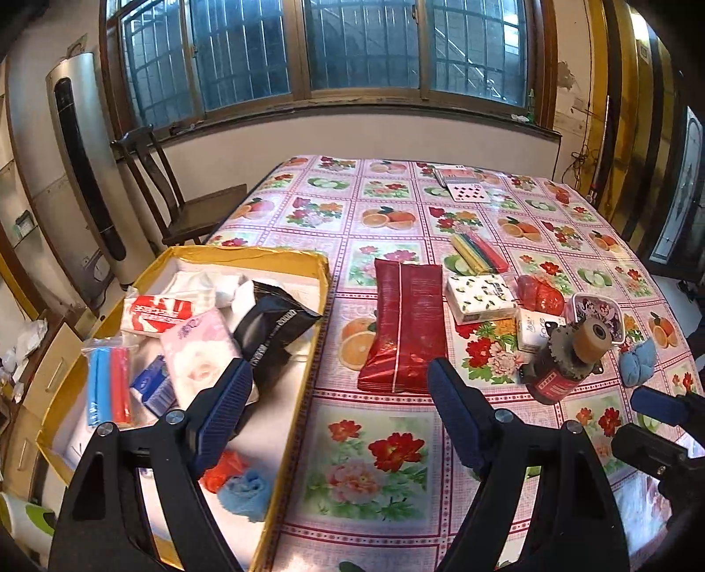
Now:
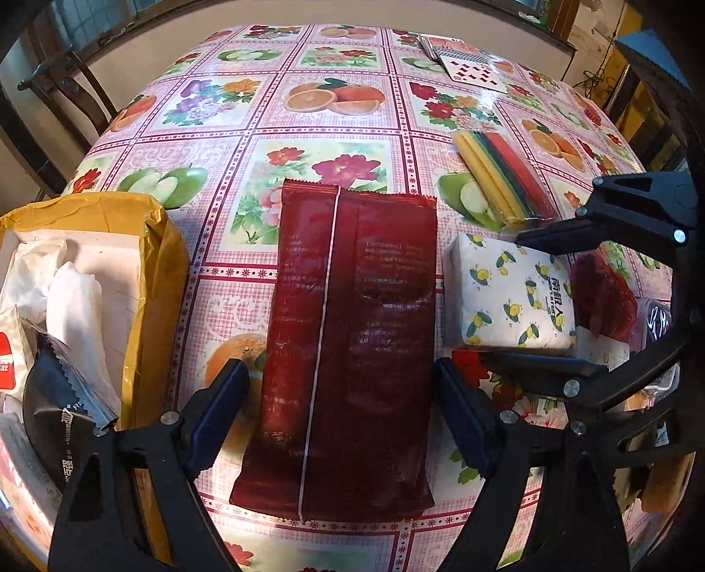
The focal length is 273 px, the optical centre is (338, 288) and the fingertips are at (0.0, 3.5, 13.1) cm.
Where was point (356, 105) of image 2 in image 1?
[400, 224]
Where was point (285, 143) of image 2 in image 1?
[367, 243]
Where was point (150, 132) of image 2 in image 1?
[280, 226]
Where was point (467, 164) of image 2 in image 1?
[458, 251]
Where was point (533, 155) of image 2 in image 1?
[501, 240]
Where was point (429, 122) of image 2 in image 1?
[439, 231]
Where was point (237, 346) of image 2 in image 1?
[359, 322]
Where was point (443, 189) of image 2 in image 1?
[446, 263]
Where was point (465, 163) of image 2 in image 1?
[457, 250]
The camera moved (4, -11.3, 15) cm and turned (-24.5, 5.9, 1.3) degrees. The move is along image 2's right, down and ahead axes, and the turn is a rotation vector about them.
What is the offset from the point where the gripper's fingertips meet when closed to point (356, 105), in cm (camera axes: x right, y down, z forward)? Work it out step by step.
Same point in image 1: (400, 224)
Lens distortion: too large to triangulate
Depth by eye ≈ 19.3 cm
Right of the camera ≈ 1.5 cm
Down from the camera ≈ -15.5 cm
From the fingertips = (right, down, depth) − fingertips = (1.5, -15.5, 19.3) − (0.0, 3.5, 13.1) = (1.5, -19.0, 6.2) cm
Would closing now pinch that exact spot? no
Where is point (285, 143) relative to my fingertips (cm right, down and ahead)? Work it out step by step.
Same point in image 1: (367, 243)
Lens distortion: too large to triangulate
Depth by eye ≈ 17.4 cm
Right of the camera ≈ -3.9 cm
Down from the camera ≈ -10.5 cm
From the fingertips = (right, down, depth) − fingertips = (-3.9, -10.5, 17.4) − (0.0, 3.5, 13.1) = (-3.9, -14.0, 4.3) cm
Would closing now pinch that exact spot? no
